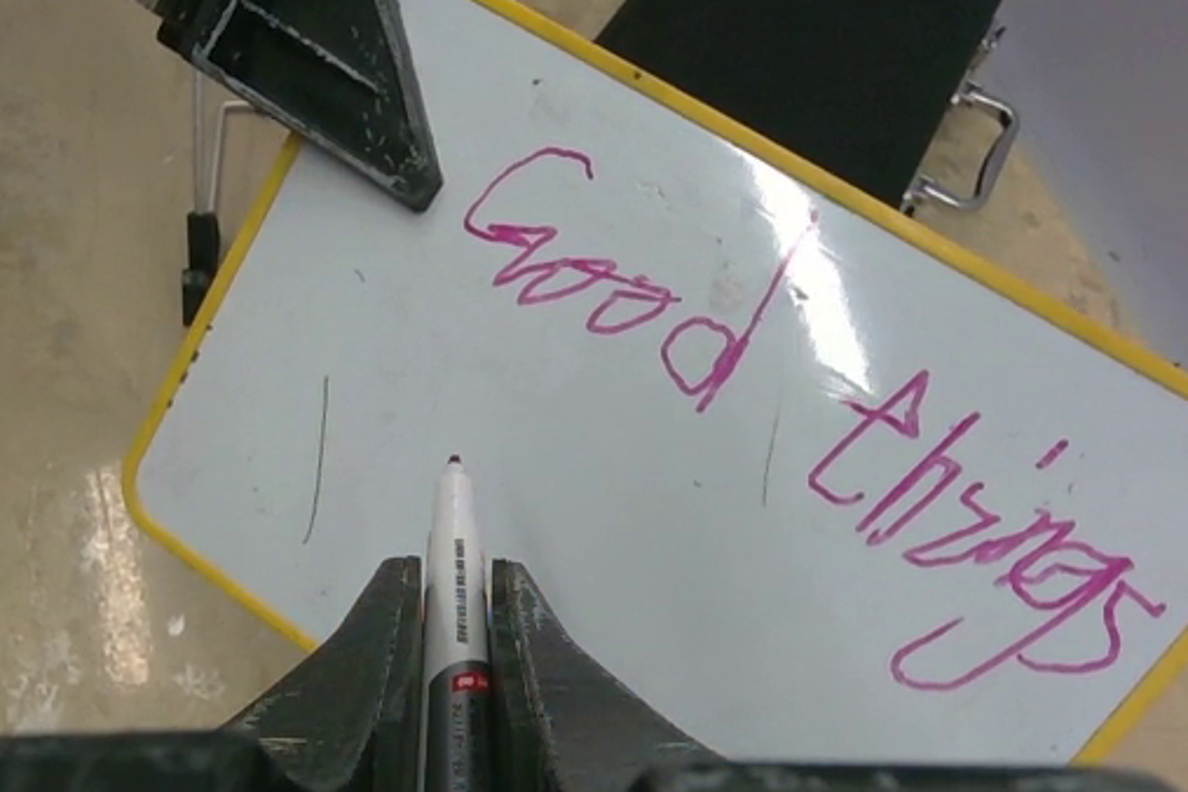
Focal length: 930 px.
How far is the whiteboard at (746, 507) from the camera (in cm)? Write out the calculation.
Actual span ≈ 29.6 cm
Edges: (247, 232), (1131, 720)
Apparent span = √((1131 − 247)² + (720 − 232)²) = 1010 px
Depth = focal length × actual span / apparent span = 930 × 29.6 / 1010 = 27.3 cm
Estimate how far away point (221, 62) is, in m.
0.278
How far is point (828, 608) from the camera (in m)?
0.264
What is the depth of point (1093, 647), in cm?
24.8
